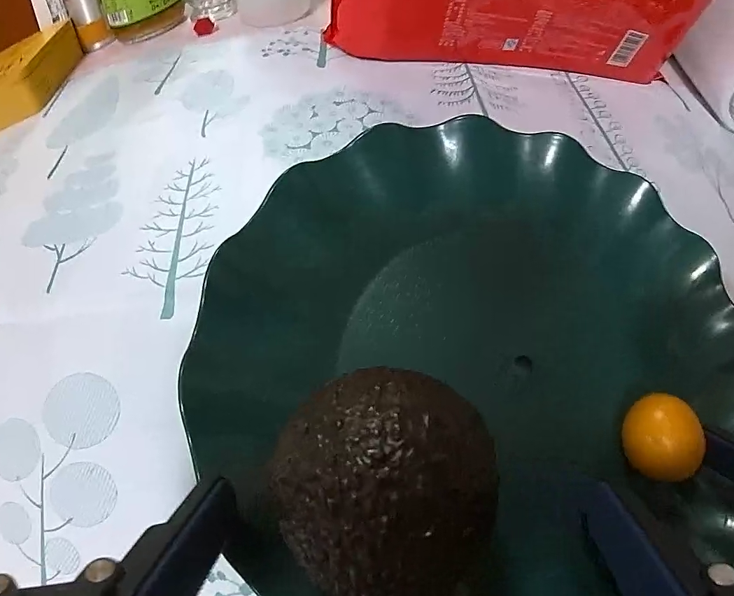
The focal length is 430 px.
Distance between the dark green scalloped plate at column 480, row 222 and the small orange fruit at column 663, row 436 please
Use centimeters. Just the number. 11.9
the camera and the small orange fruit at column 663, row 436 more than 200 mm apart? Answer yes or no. No.
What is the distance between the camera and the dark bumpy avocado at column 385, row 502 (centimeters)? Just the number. 8.4
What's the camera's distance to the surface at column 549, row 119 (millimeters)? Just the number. 244
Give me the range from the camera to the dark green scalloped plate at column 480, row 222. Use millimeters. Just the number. 188
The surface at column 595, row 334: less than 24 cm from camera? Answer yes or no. Yes.
